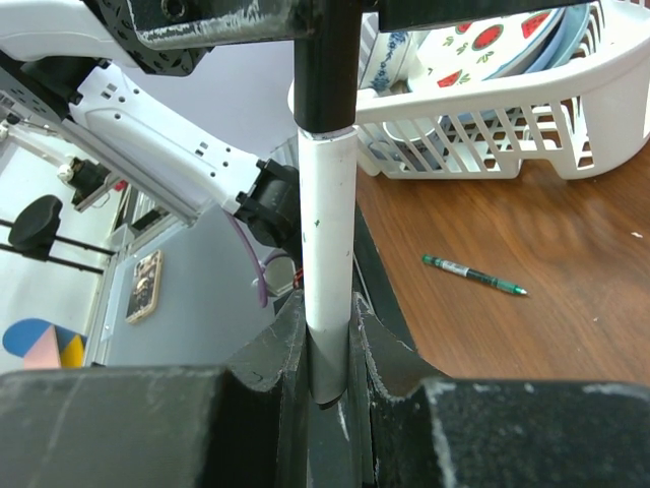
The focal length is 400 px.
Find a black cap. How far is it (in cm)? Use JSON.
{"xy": [325, 71], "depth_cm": 7.2}
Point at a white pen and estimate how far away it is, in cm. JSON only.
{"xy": [326, 243], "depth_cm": 9.4}
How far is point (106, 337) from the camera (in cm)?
77.7
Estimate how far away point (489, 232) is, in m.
0.438
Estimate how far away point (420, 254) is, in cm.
47.4
